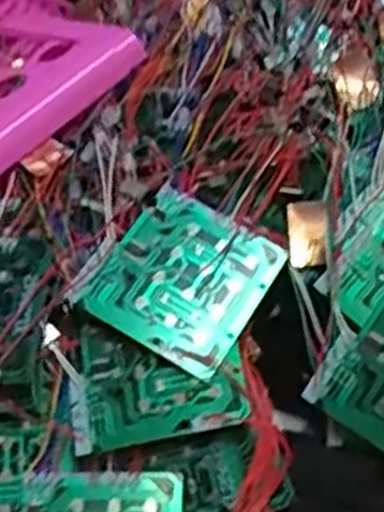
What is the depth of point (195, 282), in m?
0.38
